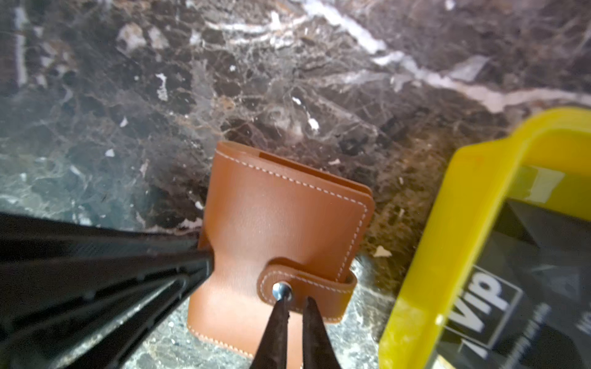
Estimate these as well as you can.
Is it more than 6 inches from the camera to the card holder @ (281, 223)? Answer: Nope.
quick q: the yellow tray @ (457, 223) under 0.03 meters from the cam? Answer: Nope.
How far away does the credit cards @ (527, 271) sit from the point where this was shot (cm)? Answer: 7.1 centimeters.
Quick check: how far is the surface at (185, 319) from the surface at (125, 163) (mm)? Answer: 101 millimeters.
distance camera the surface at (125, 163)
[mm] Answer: 120 millimeters.
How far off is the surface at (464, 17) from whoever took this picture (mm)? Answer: 81 millimeters.
